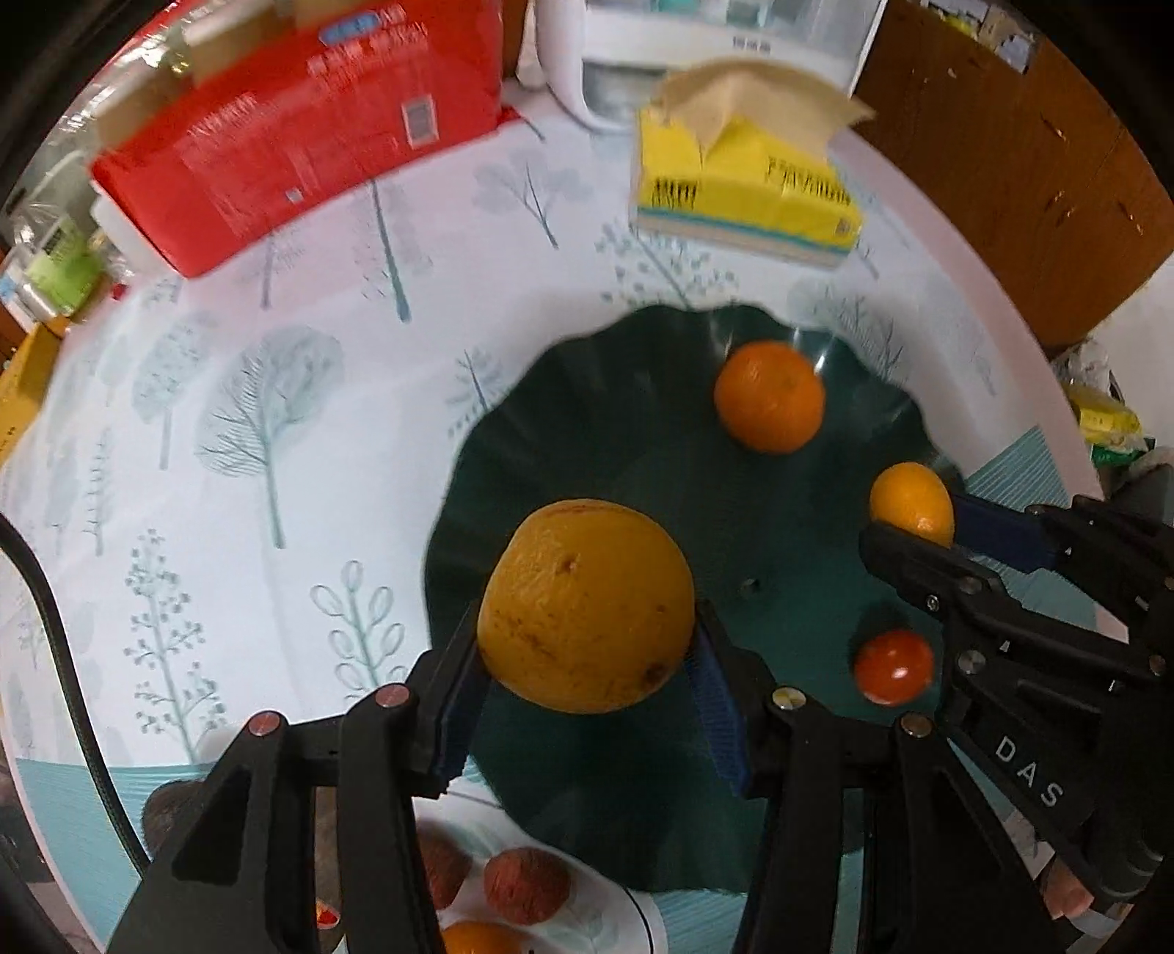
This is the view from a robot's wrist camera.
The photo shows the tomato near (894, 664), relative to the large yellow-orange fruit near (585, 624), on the right.
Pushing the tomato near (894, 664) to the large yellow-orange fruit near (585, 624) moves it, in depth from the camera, closer
